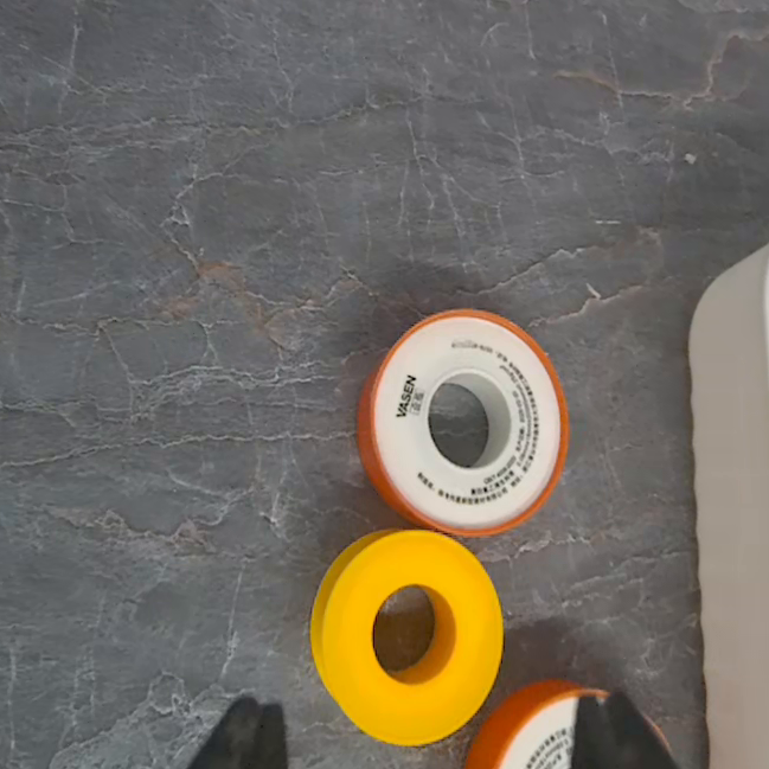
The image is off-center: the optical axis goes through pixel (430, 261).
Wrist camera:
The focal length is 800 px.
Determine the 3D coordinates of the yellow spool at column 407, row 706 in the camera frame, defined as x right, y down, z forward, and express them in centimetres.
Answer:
(-0.6, 12.1, 24.0)
